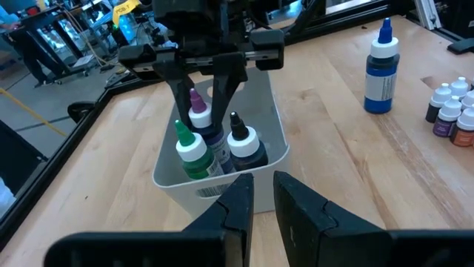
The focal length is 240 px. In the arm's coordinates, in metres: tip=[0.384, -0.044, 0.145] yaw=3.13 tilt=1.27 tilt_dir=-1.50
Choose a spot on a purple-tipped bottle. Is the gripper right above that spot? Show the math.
Purple-tipped bottle: at (198, 117)
Spot straight below the gripper: below the image
Error right in the image ≈ -0.066 m
Error up in the image ≈ 0.130 m
Image right, in the arm's axes = (cos(yaw), sin(yaw)) = (cos(3.13), sin(3.13)) = (-1.000, 0.012)
Image up, in the arm's axes = (-sin(yaw), cos(yaw)) = (-0.012, -1.000)
Move = error right · image right + error up · image up = -0.066 · (-1.000, 0.012) + 0.130 · (-0.012, -1.000) = (0.064, -0.131) m
Goal = tip + move = (0.384, -0.044) + (0.064, -0.131) = (0.448, -0.175) m
Distance to move = √(0.064² + (-0.131)²) = 0.146 m
Lined up (within 0.02 m)? 0.146 ≥ 0.02, so no
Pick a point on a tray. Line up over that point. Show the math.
Tray: at (167, 176)
Spot straight below the gripper: below the image
Error right in the image ≈ -0.112 m
Error up in the image ≈ 0.099 m
Image right, in the arm's axes = (cos(yaw), sin(yaw)) = (cos(3.13), sin(3.13)) = (-1.000, 0.012)
Image up, in the arm's axes = (-sin(yaw), cos(yaw)) = (-0.012, -1.000)
Move = error right · image right + error up · image up = -0.112 · (-1.000, 0.012) + 0.099 · (-0.012, -1.000) = (0.111, -0.100) m
Goal = tip + move = (0.384, -0.044) + (0.111, -0.100) = (0.495, -0.144) m
Distance to move = √(0.111² + (-0.100)²) = 0.149 m
Lined up before the move (within 0.02 m)? 0.149 ≥ 0.02, so no
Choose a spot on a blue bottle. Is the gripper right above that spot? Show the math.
Blue bottle: at (380, 68)
Spot straight below the gripper: below the image
Error right in the image ≈ 0.143 m
Error up in the image ≈ 0.197 m
Image right, in the arm's axes = (cos(yaw), sin(yaw)) = (cos(3.13), sin(3.13)) = (-1.000, 0.012)
Image up, in the arm's axes = (-sin(yaw), cos(yaw)) = (-0.012, -1.000)
Move = error right · image right + error up · image up = 0.143 · (-1.000, 0.012) + 0.197 · (-0.012, -1.000) = (-0.145, -0.195) m
Goal = tip + move = (0.384, -0.044) + (-0.145, -0.195) = (0.239, -0.239) m
Distance to move = √((-0.145)² + (-0.195)²) = 0.243 m
Lined up (within 0.02 m)? 0.243 ≥ 0.02, so no
